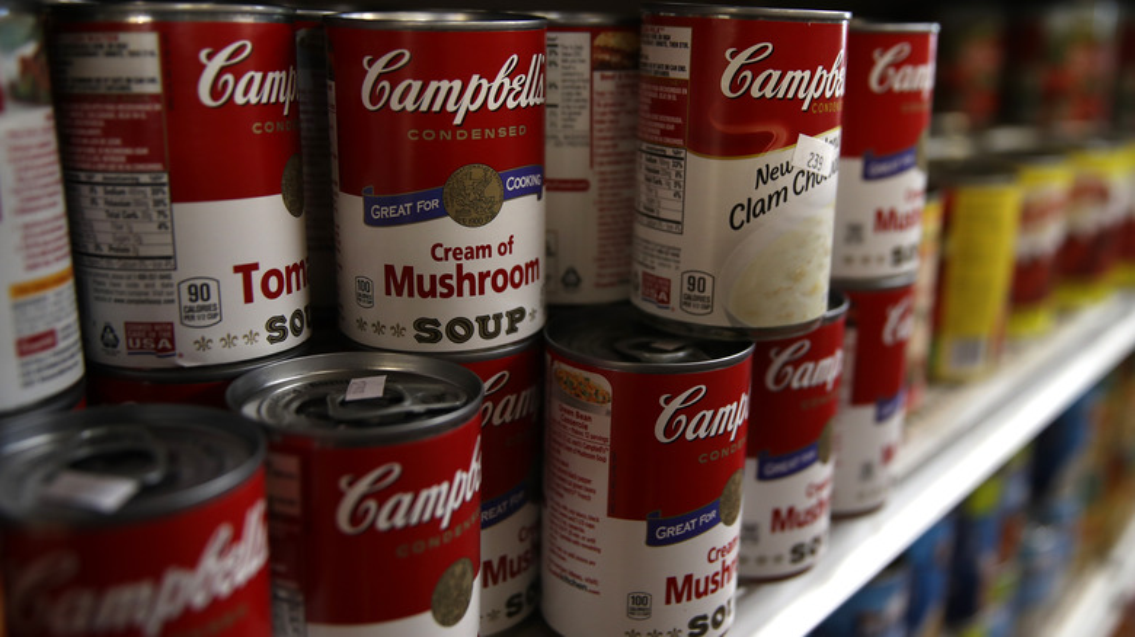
Calculate the distance from the red and white label at column 184, row 188 to the can rim at column 437, row 21.
Options: 3 inches | 2 inches
3 inches
Let me know the depth of the red and white label at column 184, row 188.
Options: 7 inches | 3 inches | 16 inches | 34 inches
16 inches
How long is the can lid at column 360, row 396, as best you can tell?
Options: 3 inches | 1 inch
3 inches
